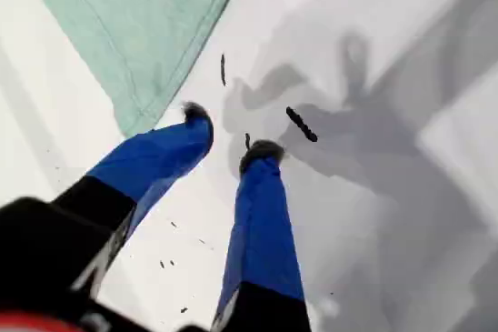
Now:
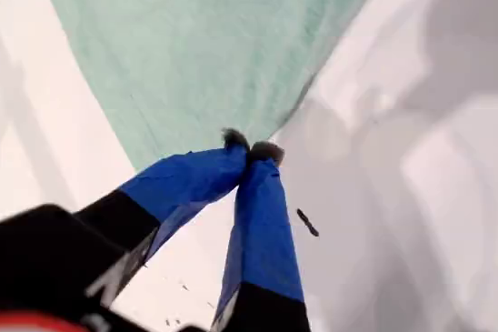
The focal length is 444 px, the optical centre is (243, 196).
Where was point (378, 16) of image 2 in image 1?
out of view
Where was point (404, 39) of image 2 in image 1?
out of view
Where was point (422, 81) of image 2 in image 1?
out of view
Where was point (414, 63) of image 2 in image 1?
out of view
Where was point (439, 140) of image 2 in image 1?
out of view
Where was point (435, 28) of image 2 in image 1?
out of view
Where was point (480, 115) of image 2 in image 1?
out of view
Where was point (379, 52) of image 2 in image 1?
out of view
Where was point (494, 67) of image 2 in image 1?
out of view
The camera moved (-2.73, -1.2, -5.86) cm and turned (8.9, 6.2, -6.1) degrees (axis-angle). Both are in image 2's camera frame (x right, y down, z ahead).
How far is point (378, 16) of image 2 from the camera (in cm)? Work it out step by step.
Match in image 1: out of view, so can't triangulate
Depth ~ 19.4 cm
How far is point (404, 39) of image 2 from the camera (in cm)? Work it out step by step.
Match in image 1: out of view, so can't triangulate
Depth ~ 18.7 cm
